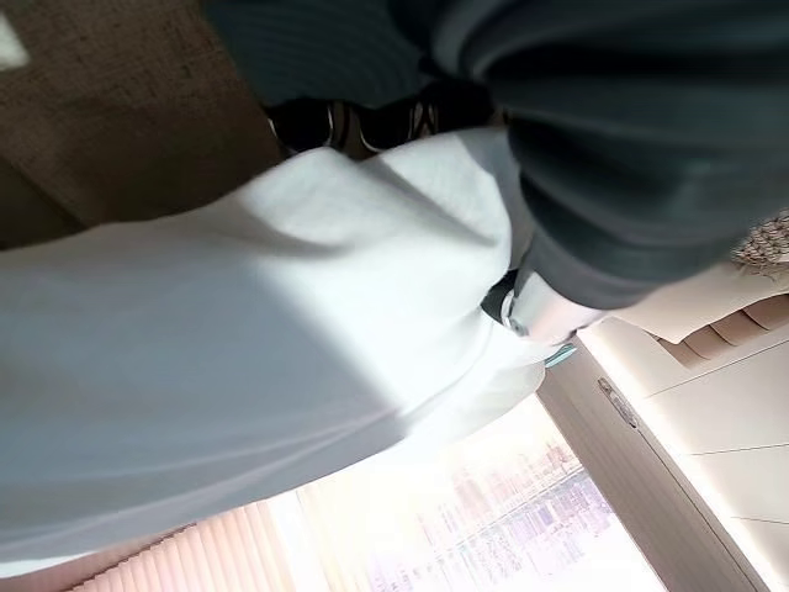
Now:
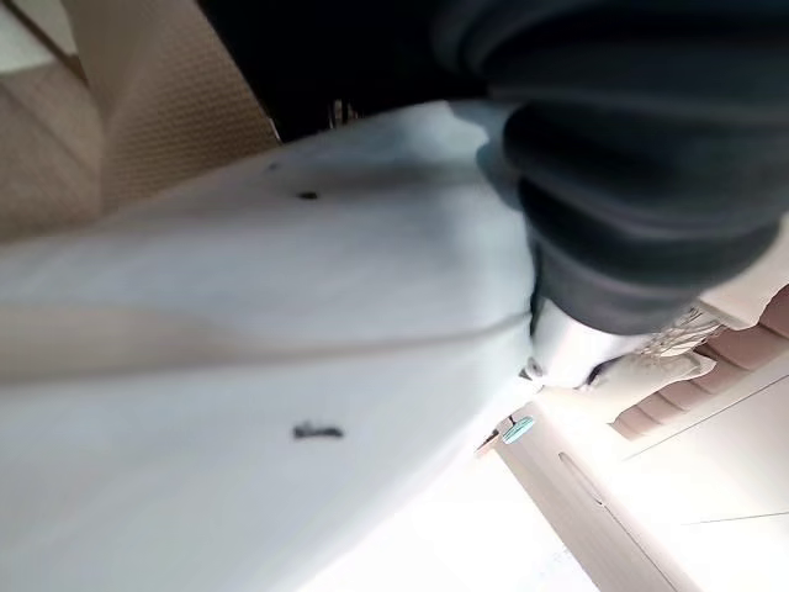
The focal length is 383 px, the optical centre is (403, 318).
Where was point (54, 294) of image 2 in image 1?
out of view
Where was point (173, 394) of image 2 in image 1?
out of view
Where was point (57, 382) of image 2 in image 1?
out of view
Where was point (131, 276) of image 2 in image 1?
out of view
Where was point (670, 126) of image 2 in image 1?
on the gripper
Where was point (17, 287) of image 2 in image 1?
out of view
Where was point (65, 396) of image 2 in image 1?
out of view
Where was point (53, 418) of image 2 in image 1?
out of view
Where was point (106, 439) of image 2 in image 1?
out of view
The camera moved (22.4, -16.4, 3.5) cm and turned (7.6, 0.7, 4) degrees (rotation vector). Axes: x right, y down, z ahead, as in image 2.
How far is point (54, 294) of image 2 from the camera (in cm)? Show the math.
Same point in image 1: out of view, so can't triangulate
Depth ≈ 13.8 cm
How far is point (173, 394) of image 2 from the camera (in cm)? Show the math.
Same point in image 1: out of view, so can't triangulate
Depth ≈ 14.1 cm
